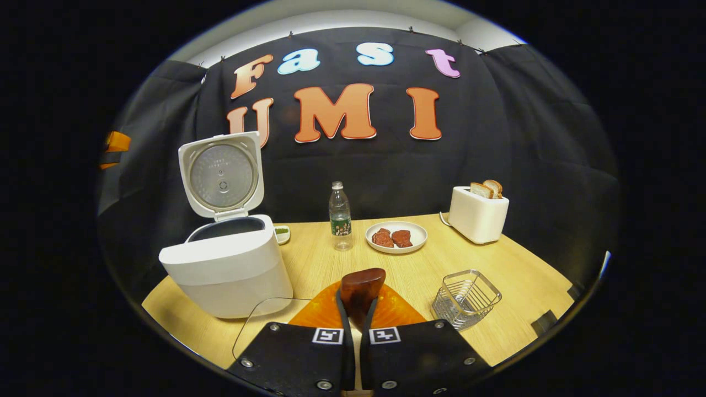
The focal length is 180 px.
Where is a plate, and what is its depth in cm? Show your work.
Pixel: (393, 225)
Endpoints: (365, 237), (427, 237)
Size in pixels = 427 - 365 = 62 px
True size ~ 19.9 cm
Distance from the camera = focal length * true size / size in pixels = 180 * 19.9 / 62 = 57.8 cm
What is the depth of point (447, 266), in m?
0.370
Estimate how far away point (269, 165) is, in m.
0.760
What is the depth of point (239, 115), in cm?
67.5
